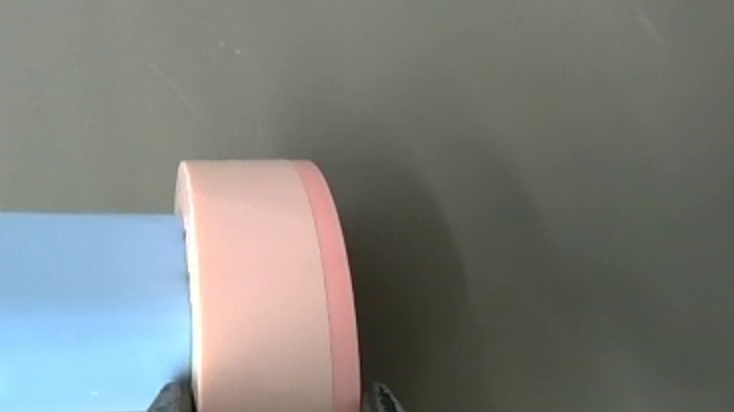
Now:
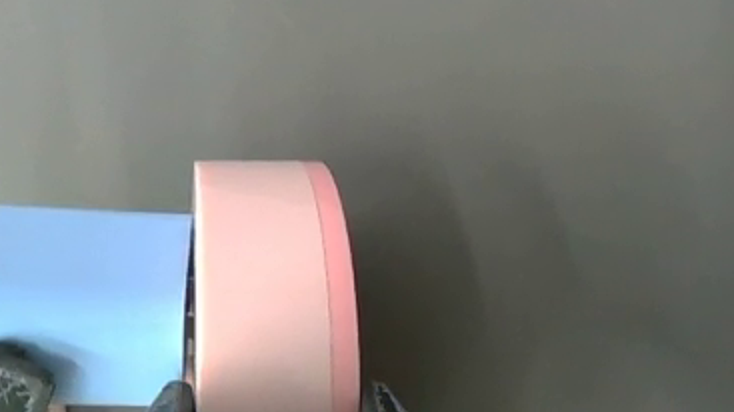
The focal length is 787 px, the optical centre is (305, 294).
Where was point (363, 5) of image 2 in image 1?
[253, 76]
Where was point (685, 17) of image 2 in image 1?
[504, 52]
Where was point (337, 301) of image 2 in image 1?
moved
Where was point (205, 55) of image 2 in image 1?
[127, 138]
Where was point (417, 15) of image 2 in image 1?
[297, 79]
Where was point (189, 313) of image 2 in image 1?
moved
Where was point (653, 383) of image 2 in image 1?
[526, 367]
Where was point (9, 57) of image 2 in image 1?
out of view
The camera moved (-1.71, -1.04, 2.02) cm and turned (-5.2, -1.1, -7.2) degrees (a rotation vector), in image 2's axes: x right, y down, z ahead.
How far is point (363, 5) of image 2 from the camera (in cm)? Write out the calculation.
Same point in image 1: (253, 76)
Lens distortion: small
With the camera's turn undone = (253, 76) rotated by (5.2, 1.1, 7.2) degrees = (300, -7)
Disparity in x = 300 − 363 = -63 px
Pixels from centre = 300 − 305 = -5 px
Depth = (focal length × move right − pixels from centre × move ahead) / disparity = (787 × (-1.71) − (-5) × 2.02) / (-63) = (-1345.77 − (-10.1)) / (-63) = -1335.67 / (-63) = 21.2 cm
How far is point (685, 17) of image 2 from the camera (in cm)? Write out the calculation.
Same point in image 1: (504, 52)
Lens distortion: small
With the camera's turn undone = (504, 52) rotated by (5.2, 1.1, 7.2) degrees = (561, -1)
Disparity in x = 561 − 685 = -124 px
Pixels from centre = 561 − 305 = 256 px
Depth = (focal length × move right − pixels from centre × move ahead) / disparity = (787 × (-1.71) − 256 × 2.02) / (-124) = (-1345.77 − 517.12) / (-124) = -1862.89 / (-124) = 15.0 cm
